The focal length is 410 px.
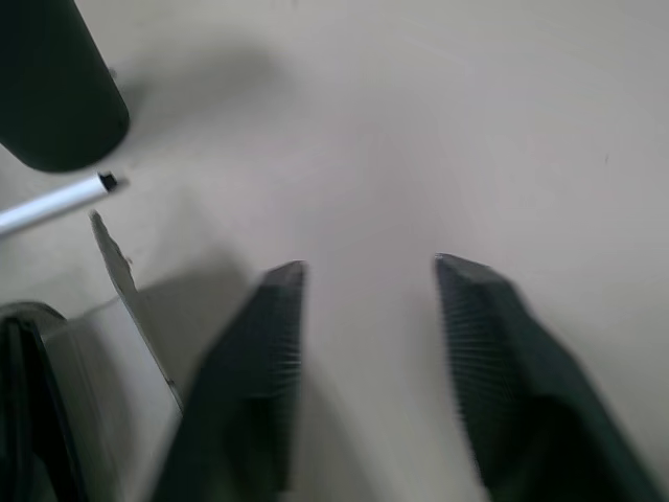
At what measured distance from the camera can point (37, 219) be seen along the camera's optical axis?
20.3 centimetres

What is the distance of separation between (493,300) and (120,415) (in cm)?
13.8

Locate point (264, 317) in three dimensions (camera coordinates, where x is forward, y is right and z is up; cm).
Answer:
(7.3, -1.1, -1.2)

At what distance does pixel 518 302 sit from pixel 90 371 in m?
0.154

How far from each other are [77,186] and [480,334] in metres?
0.208

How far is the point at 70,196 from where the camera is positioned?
0.672 ft

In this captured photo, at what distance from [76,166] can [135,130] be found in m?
0.038

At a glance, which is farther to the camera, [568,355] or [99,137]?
[99,137]

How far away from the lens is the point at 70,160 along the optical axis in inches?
8.39

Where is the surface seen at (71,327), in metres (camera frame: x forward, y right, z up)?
(0.166, -0.104, -0.031)

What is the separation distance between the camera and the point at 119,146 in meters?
0.229

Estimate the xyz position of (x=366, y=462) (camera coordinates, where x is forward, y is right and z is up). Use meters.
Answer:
(0.121, 0.011, -0.062)

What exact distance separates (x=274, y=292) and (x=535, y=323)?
4.7 cm

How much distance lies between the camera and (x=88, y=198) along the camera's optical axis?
207 mm

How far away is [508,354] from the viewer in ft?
0.212

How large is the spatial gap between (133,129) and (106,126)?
0.018 metres

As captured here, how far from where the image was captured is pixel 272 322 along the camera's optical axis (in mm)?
72

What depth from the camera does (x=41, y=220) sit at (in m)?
0.205

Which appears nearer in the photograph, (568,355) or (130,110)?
(568,355)

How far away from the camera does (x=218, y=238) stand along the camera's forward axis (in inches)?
7.58
